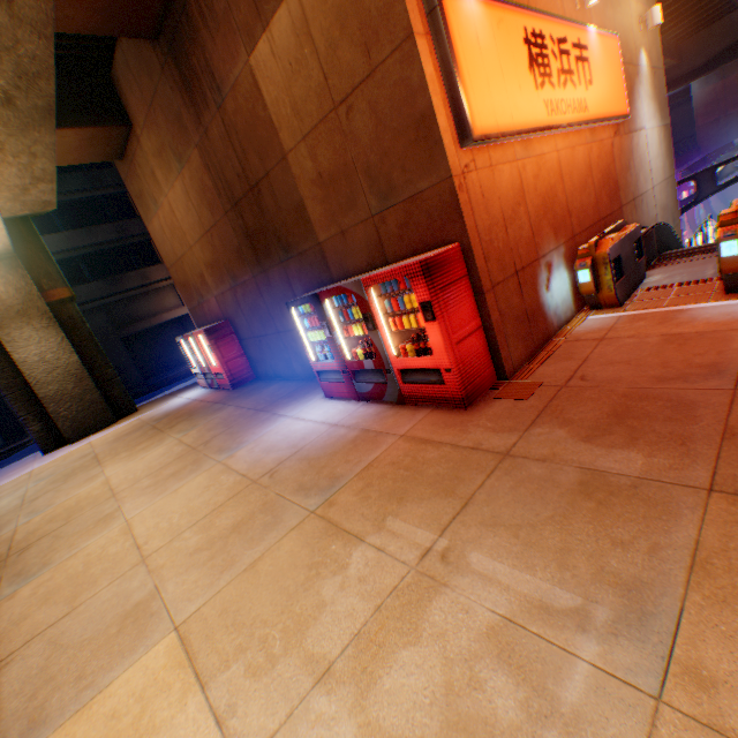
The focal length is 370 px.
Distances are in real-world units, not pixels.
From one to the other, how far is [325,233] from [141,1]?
16.9 ft

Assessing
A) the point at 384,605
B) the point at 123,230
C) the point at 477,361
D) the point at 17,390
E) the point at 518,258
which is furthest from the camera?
the point at 123,230

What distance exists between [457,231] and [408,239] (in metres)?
0.82

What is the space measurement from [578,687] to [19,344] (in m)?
15.8

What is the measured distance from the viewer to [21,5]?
15.9 feet

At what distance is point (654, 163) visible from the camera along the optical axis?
34.2 ft

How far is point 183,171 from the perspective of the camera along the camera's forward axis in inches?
362

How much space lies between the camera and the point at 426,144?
454 centimetres

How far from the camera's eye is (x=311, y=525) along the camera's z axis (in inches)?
148

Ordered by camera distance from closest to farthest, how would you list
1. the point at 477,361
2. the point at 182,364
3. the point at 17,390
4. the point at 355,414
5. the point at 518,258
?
the point at 477,361
the point at 518,258
the point at 355,414
the point at 17,390
the point at 182,364

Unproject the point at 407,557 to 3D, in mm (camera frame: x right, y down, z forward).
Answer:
(308, 1504, 2943)

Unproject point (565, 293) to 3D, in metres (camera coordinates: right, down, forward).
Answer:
(3.48, -1.34, 6.53)

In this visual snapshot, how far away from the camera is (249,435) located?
7.01 metres

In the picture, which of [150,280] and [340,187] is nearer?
[340,187]

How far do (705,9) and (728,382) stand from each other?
35.0 metres

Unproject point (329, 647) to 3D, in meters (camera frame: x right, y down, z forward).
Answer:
(-0.27, 1.86, 2.47)

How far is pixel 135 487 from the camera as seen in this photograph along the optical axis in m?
6.59

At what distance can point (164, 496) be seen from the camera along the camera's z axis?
576cm

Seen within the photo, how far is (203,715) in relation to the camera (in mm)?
2346

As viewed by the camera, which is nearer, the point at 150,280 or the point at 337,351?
the point at 337,351

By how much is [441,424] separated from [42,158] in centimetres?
1061

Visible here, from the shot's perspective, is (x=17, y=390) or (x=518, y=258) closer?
(x=518, y=258)

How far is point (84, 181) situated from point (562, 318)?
27.4 meters
